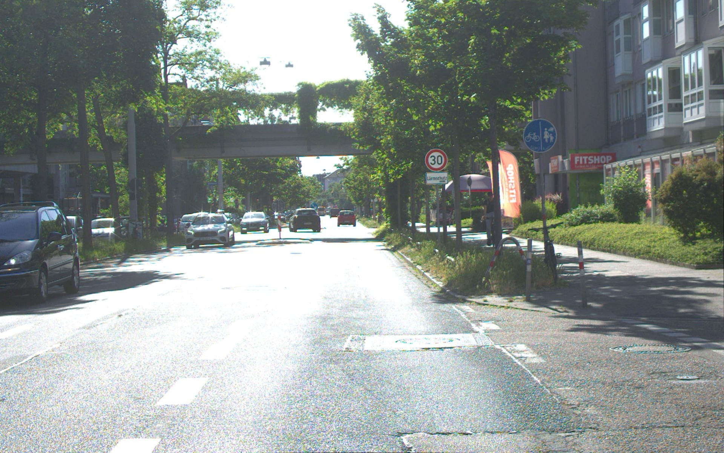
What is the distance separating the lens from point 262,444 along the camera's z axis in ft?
26.7

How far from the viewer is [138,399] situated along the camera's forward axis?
395 inches

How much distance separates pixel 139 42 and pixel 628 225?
1538 cm

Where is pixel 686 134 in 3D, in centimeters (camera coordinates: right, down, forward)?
(1220, -323, 4831)

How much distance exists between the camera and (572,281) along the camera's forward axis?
22.7 m

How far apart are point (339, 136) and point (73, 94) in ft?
102

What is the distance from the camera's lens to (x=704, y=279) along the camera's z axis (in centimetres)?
2246

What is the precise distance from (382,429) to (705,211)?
2018cm

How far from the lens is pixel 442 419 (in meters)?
9.14

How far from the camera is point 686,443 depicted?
816 centimetres

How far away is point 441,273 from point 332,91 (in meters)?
43.9

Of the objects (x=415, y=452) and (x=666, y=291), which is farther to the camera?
(x=666, y=291)

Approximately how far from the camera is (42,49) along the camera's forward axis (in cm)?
3301

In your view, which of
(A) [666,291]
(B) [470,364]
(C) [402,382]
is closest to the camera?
(C) [402,382]

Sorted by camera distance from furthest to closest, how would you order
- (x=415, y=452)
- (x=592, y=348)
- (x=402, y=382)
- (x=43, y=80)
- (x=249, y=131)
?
(x=249, y=131) → (x=43, y=80) → (x=592, y=348) → (x=402, y=382) → (x=415, y=452)

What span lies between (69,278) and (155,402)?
14.2m

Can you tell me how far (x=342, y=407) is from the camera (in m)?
9.51

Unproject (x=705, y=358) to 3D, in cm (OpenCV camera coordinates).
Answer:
(319, 124, 1190)

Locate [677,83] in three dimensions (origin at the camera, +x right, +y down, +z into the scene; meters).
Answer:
(11.82, -5.08, 47.97)

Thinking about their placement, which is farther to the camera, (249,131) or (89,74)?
(249,131)

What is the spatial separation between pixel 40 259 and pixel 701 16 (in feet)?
98.7

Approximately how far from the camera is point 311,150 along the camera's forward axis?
72.2 meters

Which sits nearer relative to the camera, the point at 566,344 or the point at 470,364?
the point at 470,364
